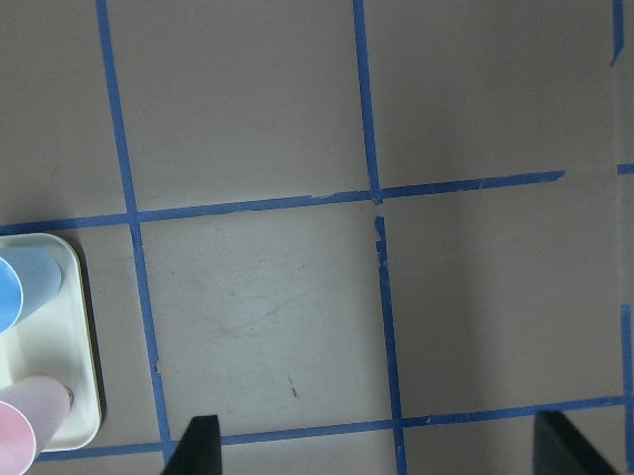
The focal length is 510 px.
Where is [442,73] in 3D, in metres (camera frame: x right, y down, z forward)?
(0.119, -0.156, 0.486)

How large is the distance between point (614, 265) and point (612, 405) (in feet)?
0.484

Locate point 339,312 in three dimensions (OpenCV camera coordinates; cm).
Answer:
(2.2, 7.5, 51.6)

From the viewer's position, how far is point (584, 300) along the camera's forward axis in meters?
0.510

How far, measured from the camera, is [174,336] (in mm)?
523

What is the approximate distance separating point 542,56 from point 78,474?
62.8 centimetres

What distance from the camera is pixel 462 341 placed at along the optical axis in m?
0.517

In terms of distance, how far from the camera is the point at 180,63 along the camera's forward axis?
49.1 cm

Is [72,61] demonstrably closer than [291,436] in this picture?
Yes

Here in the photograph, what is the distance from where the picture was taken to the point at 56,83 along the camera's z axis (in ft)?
1.626

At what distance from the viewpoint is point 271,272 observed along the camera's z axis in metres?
0.513

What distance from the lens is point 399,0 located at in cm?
47.9

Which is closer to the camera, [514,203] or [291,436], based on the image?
[514,203]

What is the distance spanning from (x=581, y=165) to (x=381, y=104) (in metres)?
0.204

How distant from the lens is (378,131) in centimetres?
49.4

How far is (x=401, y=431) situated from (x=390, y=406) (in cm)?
2.9

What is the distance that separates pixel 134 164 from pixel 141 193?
2.8 centimetres

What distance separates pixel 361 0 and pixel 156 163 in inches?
9.78

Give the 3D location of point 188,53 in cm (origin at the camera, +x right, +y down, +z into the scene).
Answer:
(-12.1, -17.3, 48.9)

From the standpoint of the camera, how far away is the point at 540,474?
139mm
